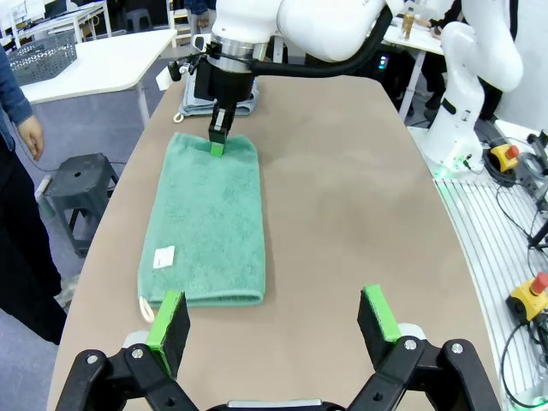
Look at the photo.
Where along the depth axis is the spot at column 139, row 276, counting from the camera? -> Somewhere near 15.4 inches.
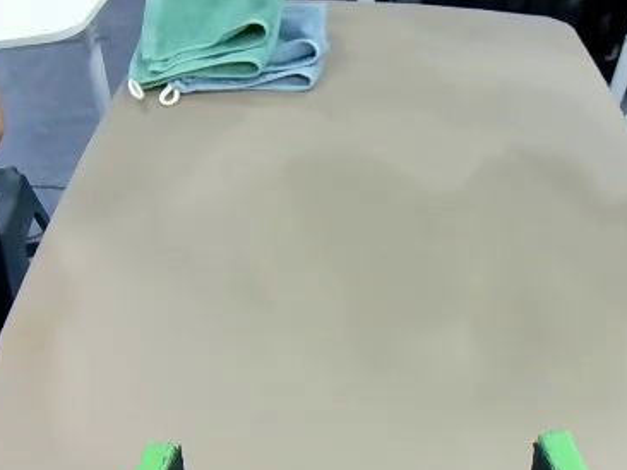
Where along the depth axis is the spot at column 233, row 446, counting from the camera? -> Somewhere near 15.2 inches.
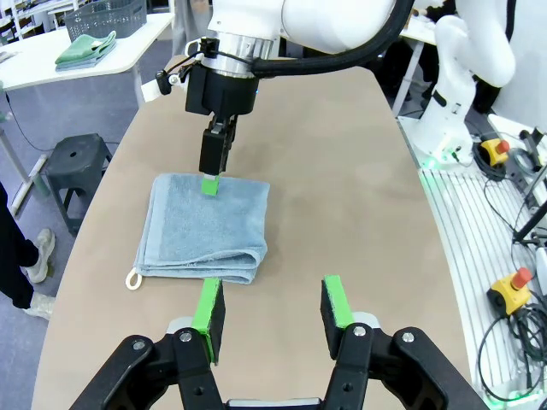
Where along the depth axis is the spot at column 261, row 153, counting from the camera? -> Somewhere near 22.3 inches.
